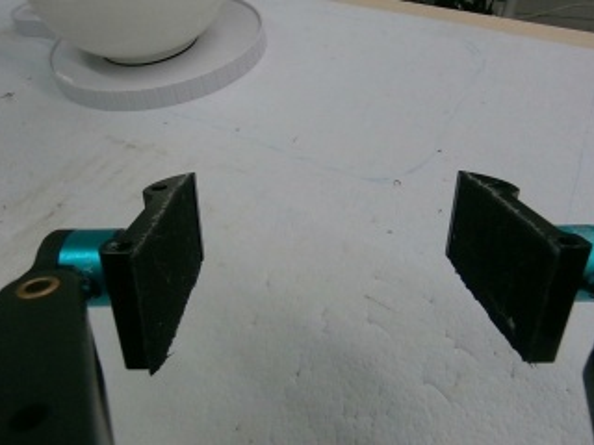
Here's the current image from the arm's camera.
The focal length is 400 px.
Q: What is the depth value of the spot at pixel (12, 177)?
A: It's 0.234 m away.
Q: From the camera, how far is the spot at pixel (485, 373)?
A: I'd say 0.145 m.
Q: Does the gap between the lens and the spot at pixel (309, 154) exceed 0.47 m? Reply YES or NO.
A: NO
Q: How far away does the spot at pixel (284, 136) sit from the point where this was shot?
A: Maybe 0.243 m.
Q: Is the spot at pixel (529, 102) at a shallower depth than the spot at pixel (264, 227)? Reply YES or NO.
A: NO
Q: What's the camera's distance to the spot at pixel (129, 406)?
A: The spot at pixel (129, 406) sits about 0.144 m away.
